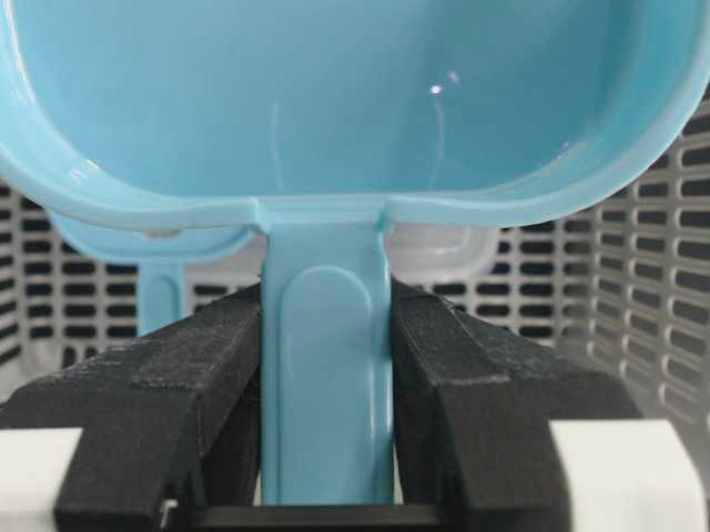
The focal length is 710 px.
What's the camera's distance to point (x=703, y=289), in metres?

The depth is 0.323 metres.

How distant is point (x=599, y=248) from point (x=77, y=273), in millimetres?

I get 322 millimetres.

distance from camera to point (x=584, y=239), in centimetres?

Point (x=584, y=239) sits about 44.1 centimetres away.

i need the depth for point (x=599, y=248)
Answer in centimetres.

Maybe 42.3 centimetres.

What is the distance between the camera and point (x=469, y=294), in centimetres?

The camera is 44.6 centimetres from point (x=469, y=294).

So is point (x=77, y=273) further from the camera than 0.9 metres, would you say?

No

